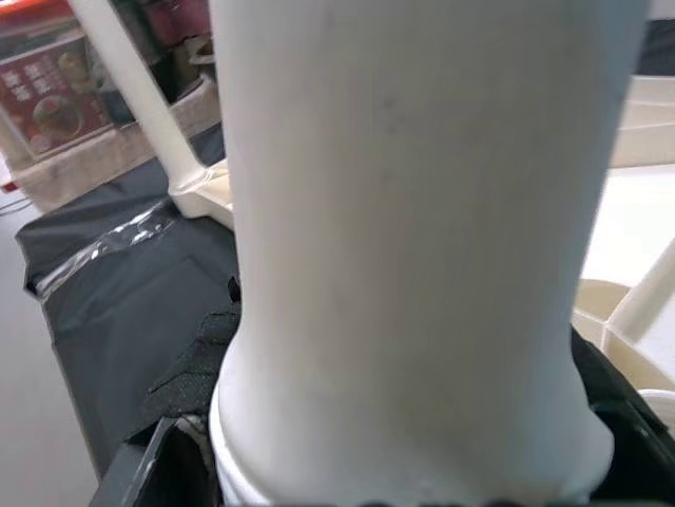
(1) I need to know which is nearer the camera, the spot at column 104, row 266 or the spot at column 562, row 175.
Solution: the spot at column 562, row 175
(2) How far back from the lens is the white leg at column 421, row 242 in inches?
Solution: roughly 2.1 inches
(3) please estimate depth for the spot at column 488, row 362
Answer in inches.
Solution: roughly 2.3 inches
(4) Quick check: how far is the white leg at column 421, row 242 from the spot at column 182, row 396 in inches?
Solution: roughly 1.7 inches
